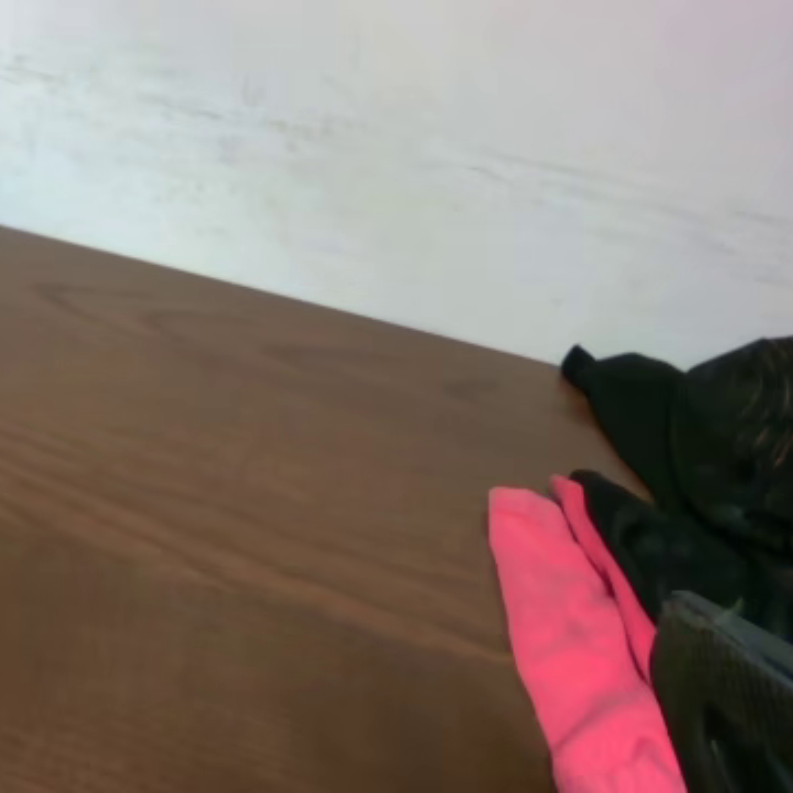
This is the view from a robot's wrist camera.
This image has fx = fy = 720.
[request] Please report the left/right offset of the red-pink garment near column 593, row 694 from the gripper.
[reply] 12.5 cm right
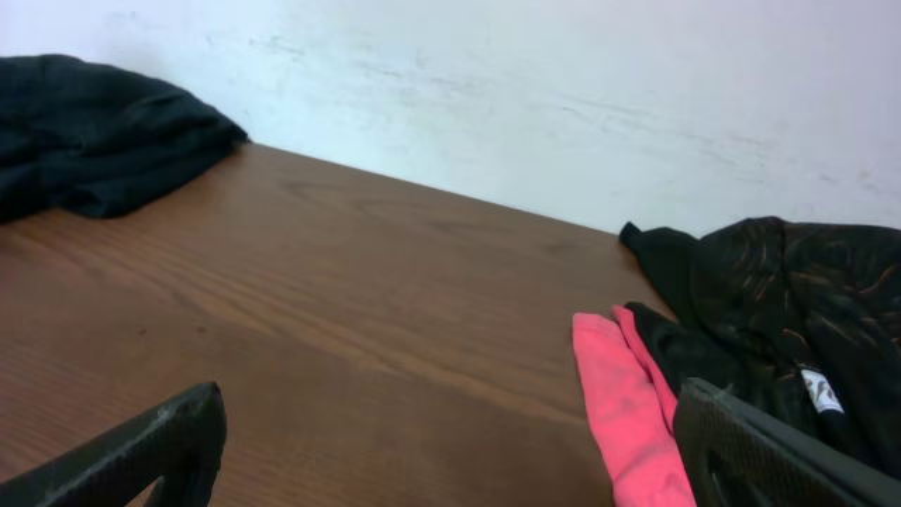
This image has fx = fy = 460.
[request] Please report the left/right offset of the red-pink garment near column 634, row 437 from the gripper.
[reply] 12.5 cm right
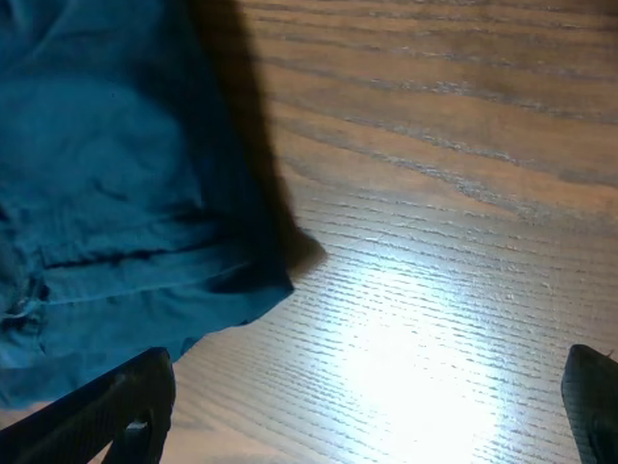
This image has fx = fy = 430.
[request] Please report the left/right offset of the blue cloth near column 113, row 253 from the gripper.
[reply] 12.6 cm left
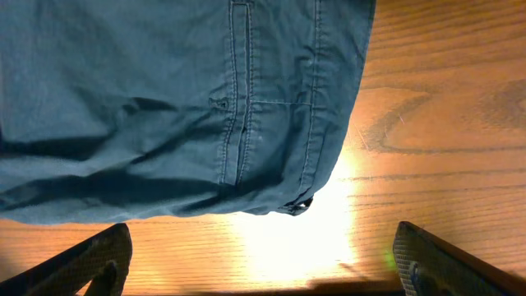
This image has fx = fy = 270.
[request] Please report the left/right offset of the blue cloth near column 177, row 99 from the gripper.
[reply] 7.0 cm left
